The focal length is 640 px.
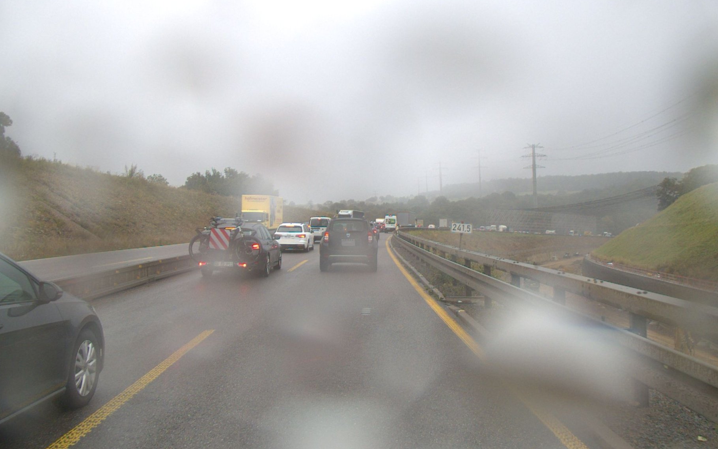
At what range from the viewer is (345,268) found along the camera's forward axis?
1895 centimetres

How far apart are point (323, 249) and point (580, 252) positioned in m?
7.39

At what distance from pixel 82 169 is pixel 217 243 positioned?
51261mm

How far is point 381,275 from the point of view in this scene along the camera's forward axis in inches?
633

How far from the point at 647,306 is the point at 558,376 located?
4.34 feet

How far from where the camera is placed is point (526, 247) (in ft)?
51.5

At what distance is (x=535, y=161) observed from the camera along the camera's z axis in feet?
51.1

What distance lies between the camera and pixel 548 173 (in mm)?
15461

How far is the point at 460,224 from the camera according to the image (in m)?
15.9

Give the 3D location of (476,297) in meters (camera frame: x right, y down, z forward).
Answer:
(2.40, 1.41, 12.96)

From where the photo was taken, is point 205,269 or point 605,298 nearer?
point 605,298

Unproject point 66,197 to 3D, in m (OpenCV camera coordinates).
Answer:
(-22.79, -2.02, 49.60)

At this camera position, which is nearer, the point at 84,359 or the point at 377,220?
the point at 84,359

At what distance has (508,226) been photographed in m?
15.8

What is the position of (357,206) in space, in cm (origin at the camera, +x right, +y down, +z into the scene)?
(-3, -51, 1903)

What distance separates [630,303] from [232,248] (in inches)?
477

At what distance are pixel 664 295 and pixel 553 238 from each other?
11034 millimetres

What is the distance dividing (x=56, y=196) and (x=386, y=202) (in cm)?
4017

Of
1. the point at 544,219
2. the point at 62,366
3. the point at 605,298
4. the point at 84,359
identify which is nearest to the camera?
the point at 62,366

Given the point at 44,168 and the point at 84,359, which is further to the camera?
the point at 44,168

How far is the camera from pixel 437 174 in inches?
631

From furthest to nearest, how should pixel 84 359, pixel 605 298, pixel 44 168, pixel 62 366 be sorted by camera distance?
1. pixel 44 168
2. pixel 605 298
3. pixel 84 359
4. pixel 62 366

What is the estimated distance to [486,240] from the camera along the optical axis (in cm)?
1591
